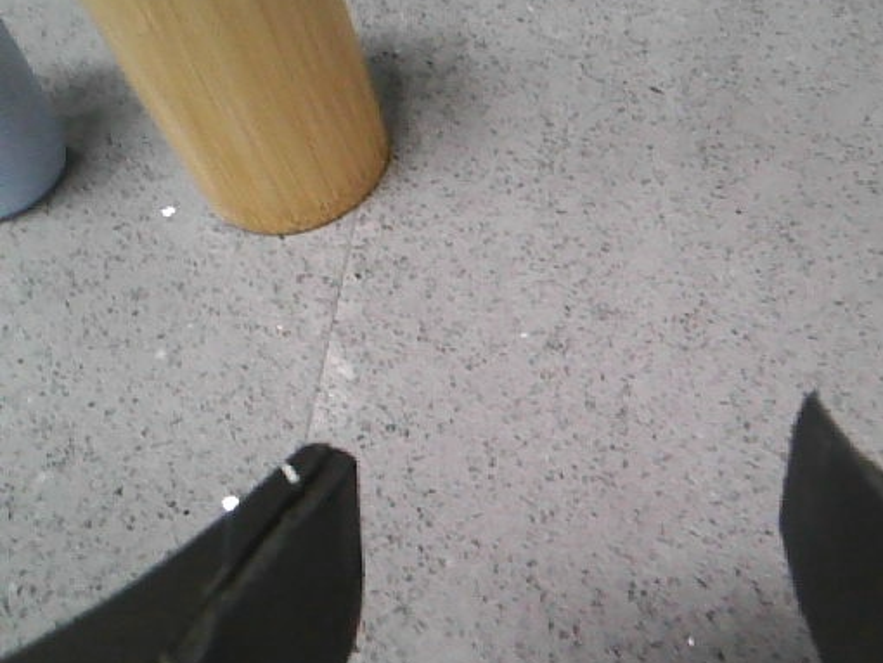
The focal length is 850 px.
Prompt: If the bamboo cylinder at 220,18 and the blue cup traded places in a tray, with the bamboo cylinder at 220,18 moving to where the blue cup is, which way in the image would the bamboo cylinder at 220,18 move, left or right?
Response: Left

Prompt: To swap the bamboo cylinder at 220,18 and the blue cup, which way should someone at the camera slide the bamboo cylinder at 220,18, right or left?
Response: Left

